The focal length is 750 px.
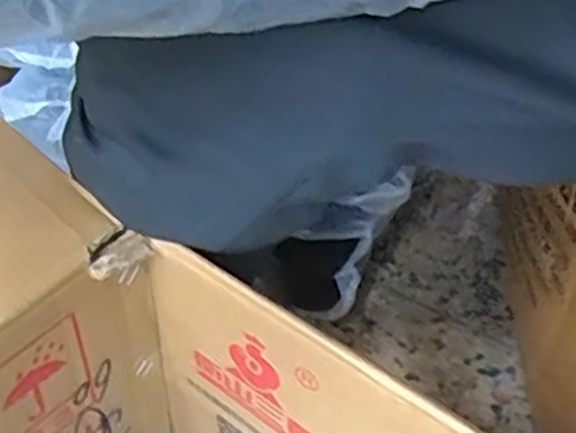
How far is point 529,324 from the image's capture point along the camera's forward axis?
640 millimetres

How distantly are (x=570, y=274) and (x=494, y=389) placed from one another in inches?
7.55

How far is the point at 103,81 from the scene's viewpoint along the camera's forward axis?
1.189ft

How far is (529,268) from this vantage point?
641mm

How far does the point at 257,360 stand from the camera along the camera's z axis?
39.2 cm

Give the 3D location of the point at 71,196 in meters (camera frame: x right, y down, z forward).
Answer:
(-0.119, -0.011, 0.401)

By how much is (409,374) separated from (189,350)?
351mm

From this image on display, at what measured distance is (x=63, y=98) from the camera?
62.6 cm

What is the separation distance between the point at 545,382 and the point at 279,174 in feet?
1.150

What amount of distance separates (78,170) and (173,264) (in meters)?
0.072

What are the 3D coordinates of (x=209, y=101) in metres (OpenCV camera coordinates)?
(-0.037, -0.054, 0.343)

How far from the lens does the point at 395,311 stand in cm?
77.9

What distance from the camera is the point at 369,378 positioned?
13.72 inches

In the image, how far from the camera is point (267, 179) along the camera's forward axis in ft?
1.219

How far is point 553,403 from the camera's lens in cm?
61.2

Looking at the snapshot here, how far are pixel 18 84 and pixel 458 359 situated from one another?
477 mm

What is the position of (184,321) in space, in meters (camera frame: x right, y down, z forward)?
(-0.058, 0.057, 0.419)
